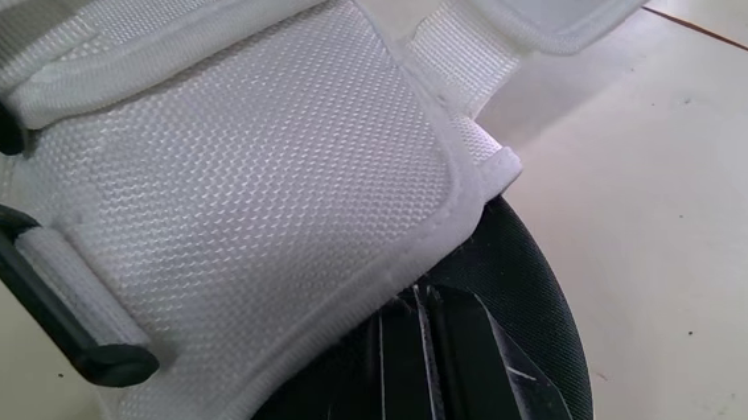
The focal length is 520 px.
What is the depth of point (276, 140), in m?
0.09
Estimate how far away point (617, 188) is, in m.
0.17
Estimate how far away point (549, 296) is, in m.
0.10
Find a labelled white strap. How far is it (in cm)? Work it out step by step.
Pixel: (467, 56)
Edge pixels: (424, 20), (499, 88)
Span in the image = sqrt((499 - 424)^2 + (88 - 20)^2) = 101 px
Physical span ≈ 2.3 cm
Depth = focal length * physical span / span in the image = 520 * 2.3 / 101 = 11.8 cm
